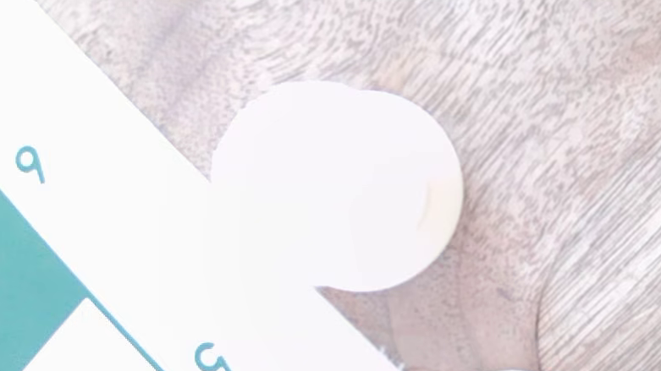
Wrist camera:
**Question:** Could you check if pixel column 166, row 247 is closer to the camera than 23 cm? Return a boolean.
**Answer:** true

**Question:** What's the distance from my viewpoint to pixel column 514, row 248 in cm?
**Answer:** around 13.1 cm

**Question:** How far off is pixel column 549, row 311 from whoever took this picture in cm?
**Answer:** around 13.0 cm

